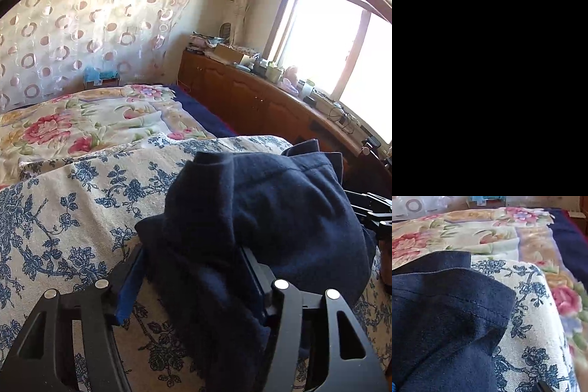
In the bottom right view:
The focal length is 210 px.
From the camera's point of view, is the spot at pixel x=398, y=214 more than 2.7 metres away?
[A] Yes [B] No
B
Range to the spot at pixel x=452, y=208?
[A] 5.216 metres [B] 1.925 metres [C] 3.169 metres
B
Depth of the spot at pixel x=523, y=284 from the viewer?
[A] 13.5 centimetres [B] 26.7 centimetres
B
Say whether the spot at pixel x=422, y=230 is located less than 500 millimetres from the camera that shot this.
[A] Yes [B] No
B
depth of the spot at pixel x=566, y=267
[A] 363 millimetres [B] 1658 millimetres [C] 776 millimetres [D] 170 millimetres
C
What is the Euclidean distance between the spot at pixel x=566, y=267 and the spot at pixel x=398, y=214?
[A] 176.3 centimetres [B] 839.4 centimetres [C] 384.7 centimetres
A
